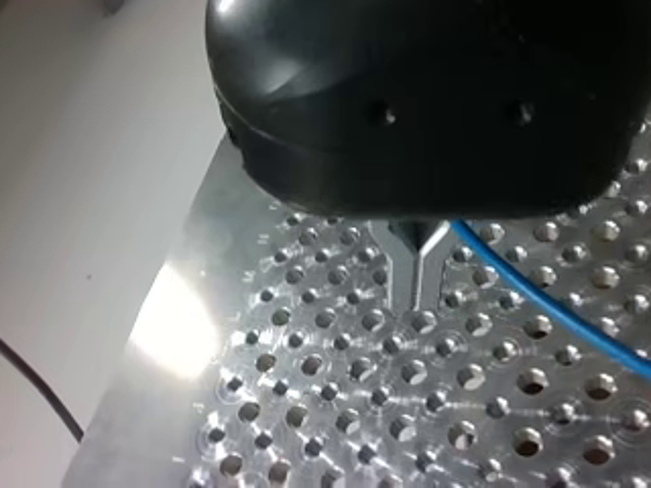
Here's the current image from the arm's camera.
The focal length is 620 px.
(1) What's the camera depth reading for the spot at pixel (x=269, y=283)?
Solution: 0.256 metres
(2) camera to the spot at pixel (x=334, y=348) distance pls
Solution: 0.226 metres
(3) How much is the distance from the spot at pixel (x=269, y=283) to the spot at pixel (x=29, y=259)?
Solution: 1.415 metres
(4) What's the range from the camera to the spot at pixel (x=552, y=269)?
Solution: 0.209 metres
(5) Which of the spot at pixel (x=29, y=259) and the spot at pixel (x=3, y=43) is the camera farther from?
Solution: the spot at pixel (x=3, y=43)
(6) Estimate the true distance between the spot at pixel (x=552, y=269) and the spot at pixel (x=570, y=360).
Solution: 0.034 metres
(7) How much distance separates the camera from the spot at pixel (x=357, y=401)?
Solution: 0.210 metres
